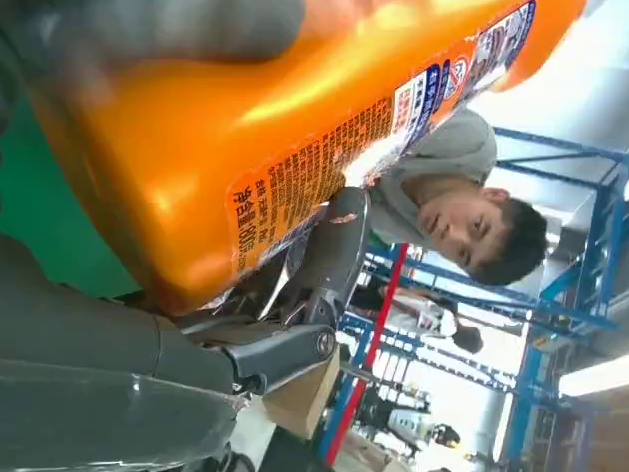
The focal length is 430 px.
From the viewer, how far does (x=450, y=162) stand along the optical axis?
837 millimetres

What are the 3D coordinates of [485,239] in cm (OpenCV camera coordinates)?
(29.2, 0.6, 75.2)

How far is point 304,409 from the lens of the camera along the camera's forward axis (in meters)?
0.98

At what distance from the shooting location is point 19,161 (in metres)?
0.27

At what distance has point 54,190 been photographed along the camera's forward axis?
0.30 metres

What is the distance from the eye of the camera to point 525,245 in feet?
2.41

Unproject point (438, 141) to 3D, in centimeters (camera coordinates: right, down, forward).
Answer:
(23.2, -17.7, 82.3)

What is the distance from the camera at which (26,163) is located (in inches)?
10.97

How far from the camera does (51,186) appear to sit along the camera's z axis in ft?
0.99

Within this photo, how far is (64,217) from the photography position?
32.1cm

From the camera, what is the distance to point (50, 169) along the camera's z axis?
29.6 cm
